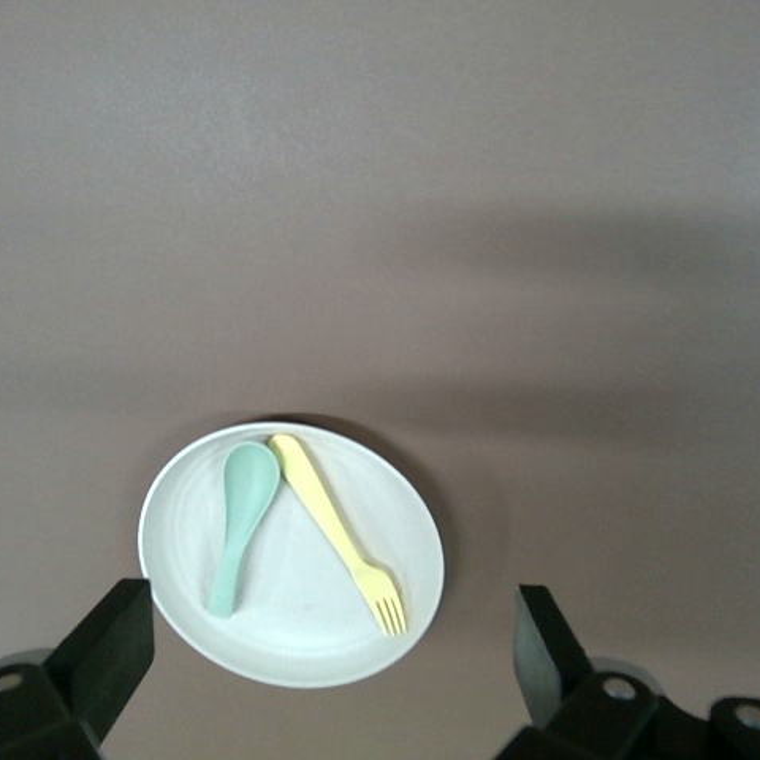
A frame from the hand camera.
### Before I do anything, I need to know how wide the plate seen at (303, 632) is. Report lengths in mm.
198mm

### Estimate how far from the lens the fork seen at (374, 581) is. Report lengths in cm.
41.0cm

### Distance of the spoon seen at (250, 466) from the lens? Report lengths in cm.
37.8cm

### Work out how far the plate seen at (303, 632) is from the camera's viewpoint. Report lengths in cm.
43.6cm

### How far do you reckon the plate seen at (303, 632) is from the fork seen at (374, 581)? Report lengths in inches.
2.9in

